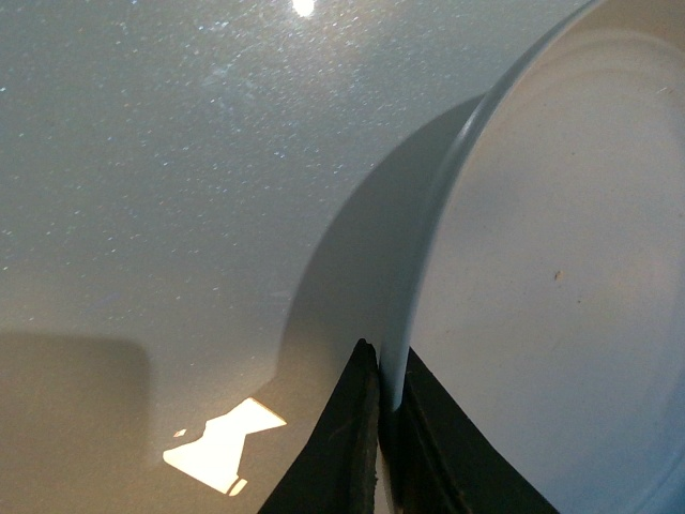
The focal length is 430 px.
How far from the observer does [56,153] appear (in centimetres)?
9.1

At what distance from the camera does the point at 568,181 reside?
12.7 cm

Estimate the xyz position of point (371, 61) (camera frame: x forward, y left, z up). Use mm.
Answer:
(113, -8, 54)

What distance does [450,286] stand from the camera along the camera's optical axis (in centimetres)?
11.2

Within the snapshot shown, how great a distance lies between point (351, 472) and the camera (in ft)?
0.206

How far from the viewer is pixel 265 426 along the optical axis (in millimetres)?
116

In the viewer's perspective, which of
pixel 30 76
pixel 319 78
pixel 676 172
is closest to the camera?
pixel 30 76

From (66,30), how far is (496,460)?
0.116 metres

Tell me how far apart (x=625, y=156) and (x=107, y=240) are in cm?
15.3

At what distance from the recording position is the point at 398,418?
79 mm

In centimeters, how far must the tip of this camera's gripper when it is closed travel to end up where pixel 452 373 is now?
2.6

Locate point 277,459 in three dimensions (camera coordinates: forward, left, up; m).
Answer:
(0.119, 0.018, -0.055)

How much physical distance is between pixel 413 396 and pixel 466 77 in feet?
0.305

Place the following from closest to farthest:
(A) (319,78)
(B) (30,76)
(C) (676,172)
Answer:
(B) (30,76) < (A) (319,78) < (C) (676,172)

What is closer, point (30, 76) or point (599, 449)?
point (30, 76)

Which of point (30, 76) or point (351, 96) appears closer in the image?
point (30, 76)

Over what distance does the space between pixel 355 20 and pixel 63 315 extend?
0.102m

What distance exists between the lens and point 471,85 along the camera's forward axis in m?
0.124

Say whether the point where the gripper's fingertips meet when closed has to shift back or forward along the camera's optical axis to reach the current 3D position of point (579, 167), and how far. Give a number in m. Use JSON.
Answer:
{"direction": "forward", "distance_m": 0.026}

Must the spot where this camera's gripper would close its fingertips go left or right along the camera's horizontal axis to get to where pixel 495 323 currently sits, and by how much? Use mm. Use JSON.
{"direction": "right", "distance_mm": 34}

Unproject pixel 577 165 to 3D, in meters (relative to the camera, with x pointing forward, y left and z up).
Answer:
(0.127, -0.071, 0.029)

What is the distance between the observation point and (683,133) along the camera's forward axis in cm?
14.5

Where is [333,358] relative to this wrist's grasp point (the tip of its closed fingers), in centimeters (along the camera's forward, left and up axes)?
(1.6, 1.1, -0.5)

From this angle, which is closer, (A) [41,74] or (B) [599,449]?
(A) [41,74]

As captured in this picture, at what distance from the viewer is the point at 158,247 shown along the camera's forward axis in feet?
0.331

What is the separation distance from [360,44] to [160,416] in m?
0.109
